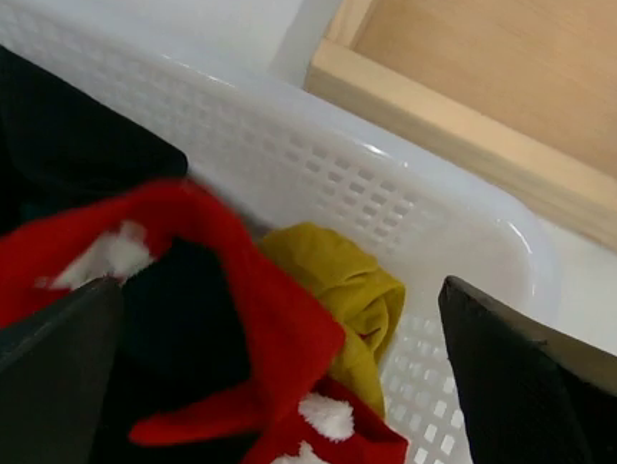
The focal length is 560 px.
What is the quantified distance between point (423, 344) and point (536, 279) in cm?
6.6

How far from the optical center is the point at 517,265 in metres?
0.22

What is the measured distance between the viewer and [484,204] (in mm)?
218

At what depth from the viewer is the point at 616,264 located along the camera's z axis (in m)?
0.33

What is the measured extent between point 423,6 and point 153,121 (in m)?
0.18

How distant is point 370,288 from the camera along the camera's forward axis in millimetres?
261

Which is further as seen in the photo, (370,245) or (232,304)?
(370,245)

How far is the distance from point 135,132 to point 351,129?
0.358 ft

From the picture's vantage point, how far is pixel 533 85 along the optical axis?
0.33 meters

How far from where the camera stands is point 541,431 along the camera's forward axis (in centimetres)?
9.5

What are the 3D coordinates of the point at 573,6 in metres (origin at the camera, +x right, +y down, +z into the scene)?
(0.158, -0.135, 0.341)

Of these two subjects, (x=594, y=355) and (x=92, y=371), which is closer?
(x=594, y=355)

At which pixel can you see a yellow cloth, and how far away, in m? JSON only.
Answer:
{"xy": [342, 291], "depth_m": 0.253}

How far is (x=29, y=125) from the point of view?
0.24 metres

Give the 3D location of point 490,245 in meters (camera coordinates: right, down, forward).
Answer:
(0.072, 0.005, 0.226)

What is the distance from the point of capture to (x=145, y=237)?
0.730 ft

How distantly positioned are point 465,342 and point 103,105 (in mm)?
205

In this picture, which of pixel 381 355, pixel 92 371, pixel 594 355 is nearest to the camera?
pixel 594 355
